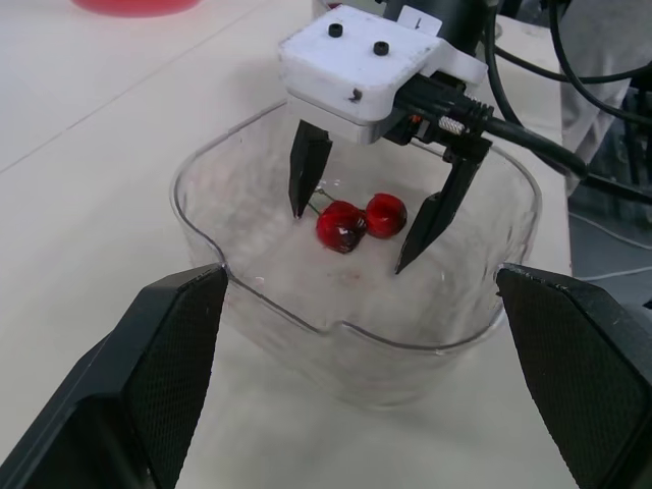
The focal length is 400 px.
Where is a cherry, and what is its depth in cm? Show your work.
Position in the image: (385, 211)
Opposite edges: (386, 194), (386, 237)
Apparent size = 237 - 194 = 43 px
True size ≈ 2.9 cm
Distance from the camera = focal length × true size / apparent size = 400 × 2.9 / 43 = 27.0 cm
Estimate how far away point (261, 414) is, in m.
0.188
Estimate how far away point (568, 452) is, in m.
0.072
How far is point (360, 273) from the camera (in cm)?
24.9
